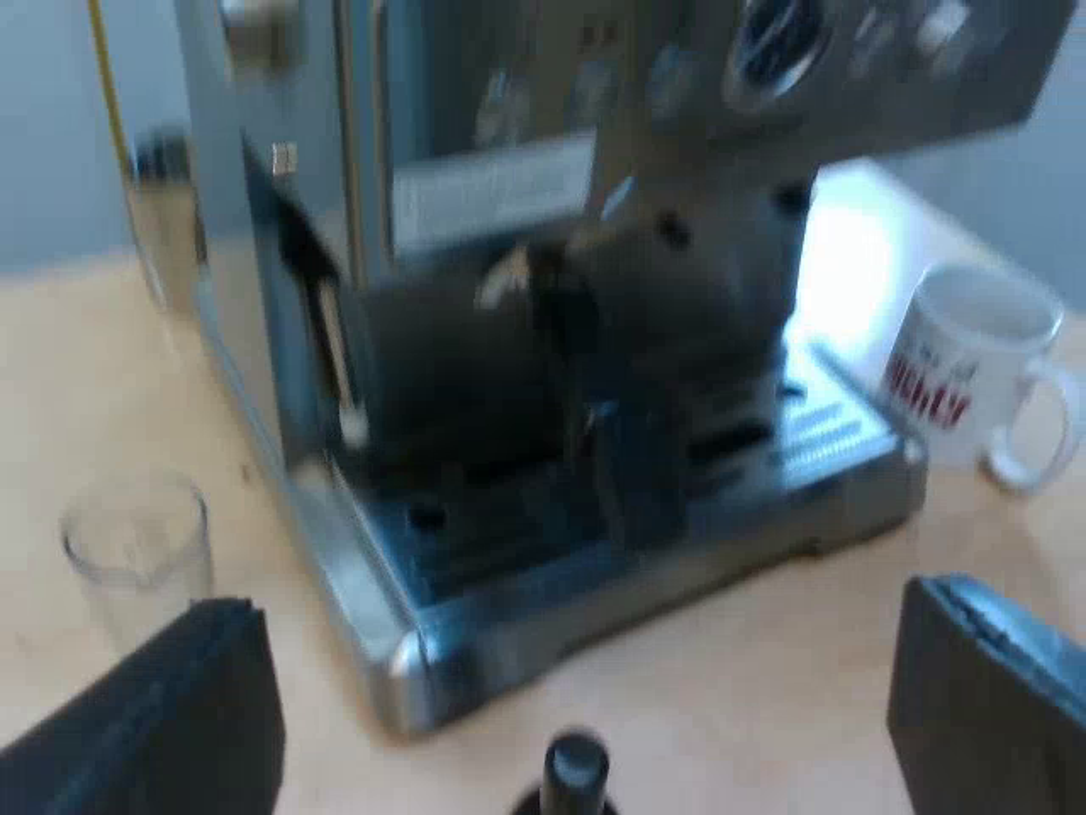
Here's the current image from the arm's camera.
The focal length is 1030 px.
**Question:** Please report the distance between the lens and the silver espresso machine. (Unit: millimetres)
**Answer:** About 438 millimeters

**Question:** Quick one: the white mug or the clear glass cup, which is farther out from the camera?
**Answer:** The white mug

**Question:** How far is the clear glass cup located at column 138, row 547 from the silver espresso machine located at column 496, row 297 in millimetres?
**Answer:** About 178 millimeters

